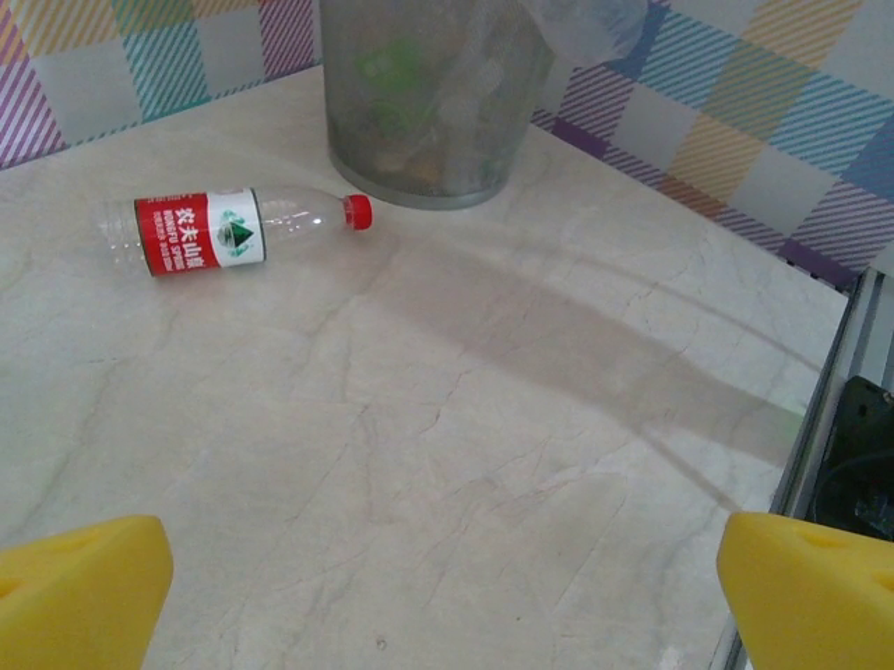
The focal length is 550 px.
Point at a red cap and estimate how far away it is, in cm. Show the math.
Position in the image: (358, 208)
Endpoints: (358, 194), (358, 229)
Apparent span = 229 - 194 = 35 px
Physical span ≈ 3.1 cm
Depth = focal length * physical span / apparent span = 550 * 3.1 / 35 = 48.7 cm
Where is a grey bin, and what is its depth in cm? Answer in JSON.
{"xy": [433, 83], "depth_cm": 47.2}
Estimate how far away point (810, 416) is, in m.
0.480
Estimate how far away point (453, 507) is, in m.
0.373
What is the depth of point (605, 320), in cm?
51.6
